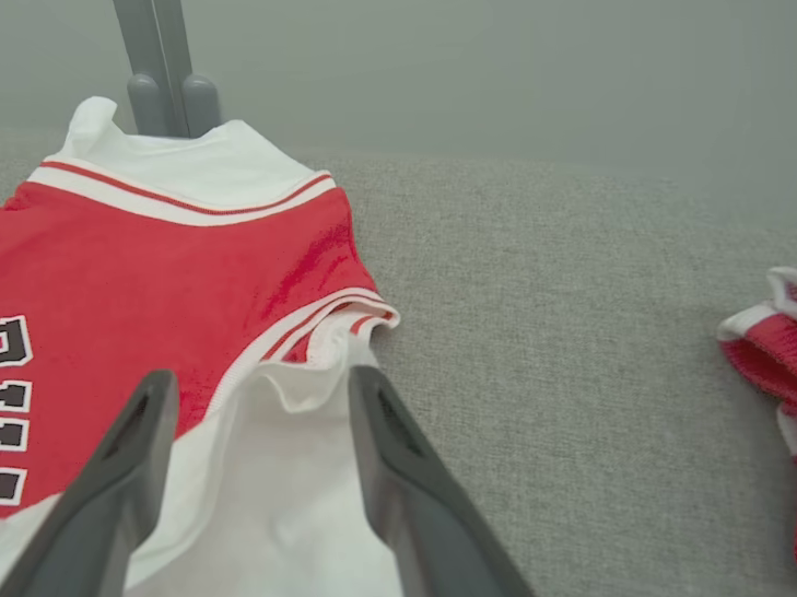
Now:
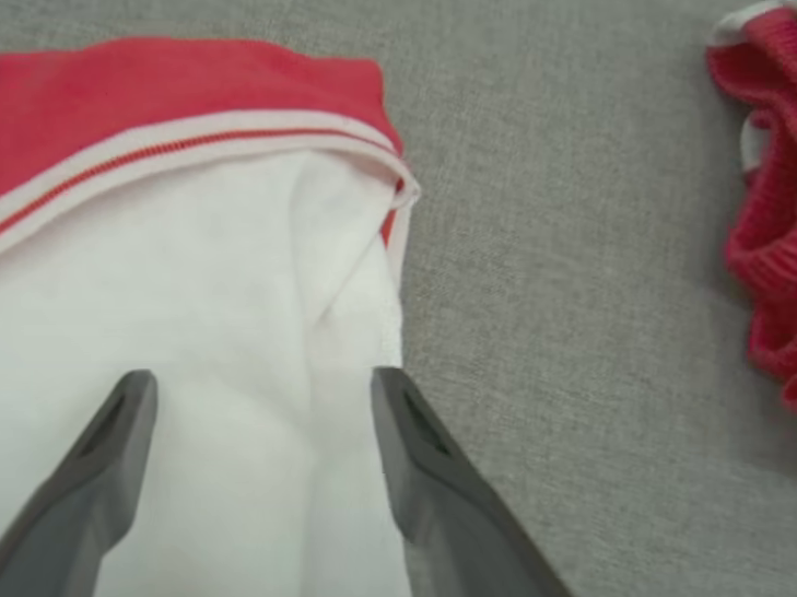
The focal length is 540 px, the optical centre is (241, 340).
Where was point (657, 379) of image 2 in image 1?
out of view
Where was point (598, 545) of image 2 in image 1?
out of view
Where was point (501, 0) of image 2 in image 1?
[520, 337]
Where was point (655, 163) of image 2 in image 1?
[704, 465]
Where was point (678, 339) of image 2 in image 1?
out of view
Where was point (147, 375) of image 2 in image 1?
moved
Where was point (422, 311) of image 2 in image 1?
out of view
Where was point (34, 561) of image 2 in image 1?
on the gripper
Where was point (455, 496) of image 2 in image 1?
on the gripper
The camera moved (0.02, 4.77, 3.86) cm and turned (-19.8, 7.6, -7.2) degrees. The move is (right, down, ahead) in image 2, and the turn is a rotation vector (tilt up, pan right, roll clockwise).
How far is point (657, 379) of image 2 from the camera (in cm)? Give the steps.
In image 1: out of view, so can't triangulate
Depth ≈ 14.0 cm
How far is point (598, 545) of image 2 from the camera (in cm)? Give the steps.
In image 1: out of view, so can't triangulate
Depth ≈ 12.5 cm
